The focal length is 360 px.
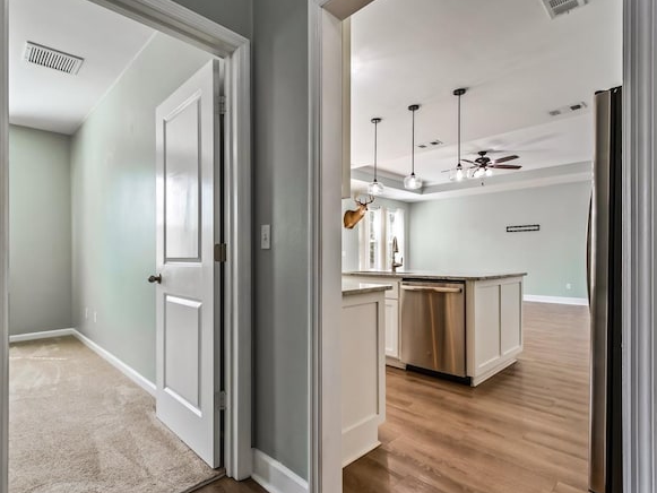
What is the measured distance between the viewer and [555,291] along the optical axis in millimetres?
8335

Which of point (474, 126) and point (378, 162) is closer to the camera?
point (474, 126)

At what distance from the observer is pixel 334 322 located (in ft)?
5.02

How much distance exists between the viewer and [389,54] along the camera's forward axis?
3.15m

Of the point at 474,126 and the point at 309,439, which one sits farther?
the point at 474,126

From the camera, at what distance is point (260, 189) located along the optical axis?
176 centimetres

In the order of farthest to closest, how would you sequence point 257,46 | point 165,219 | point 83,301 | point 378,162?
point 378,162, point 83,301, point 165,219, point 257,46

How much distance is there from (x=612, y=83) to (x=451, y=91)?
1.59m

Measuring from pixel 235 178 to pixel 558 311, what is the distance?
24.1 feet

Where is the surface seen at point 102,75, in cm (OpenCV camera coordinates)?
(-215, -163, 336)

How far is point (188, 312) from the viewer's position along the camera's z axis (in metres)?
1.99

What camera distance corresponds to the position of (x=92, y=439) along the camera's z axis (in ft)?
6.94

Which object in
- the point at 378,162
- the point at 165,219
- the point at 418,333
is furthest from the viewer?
the point at 378,162

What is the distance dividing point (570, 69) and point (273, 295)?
3.63m

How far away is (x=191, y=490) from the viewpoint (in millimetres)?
1637

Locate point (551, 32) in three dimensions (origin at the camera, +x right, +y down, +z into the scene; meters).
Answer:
(1.73, -1.66, 2.80)

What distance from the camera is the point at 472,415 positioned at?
2.46 m

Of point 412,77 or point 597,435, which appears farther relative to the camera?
point 412,77

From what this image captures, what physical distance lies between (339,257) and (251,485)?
3.84 ft

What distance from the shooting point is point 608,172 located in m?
1.57

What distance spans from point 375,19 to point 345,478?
298 cm

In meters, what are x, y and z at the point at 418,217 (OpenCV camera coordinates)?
(2.70, -0.86, 10.68)

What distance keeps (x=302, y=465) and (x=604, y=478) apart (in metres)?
1.32
